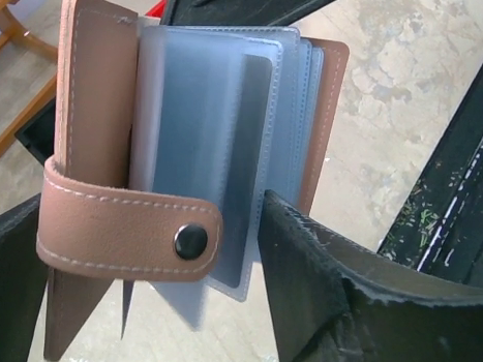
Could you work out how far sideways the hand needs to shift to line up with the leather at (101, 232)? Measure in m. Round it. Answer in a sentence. Taken left-right from the claw, the leather at (101, 232) is located 0.01 m left.
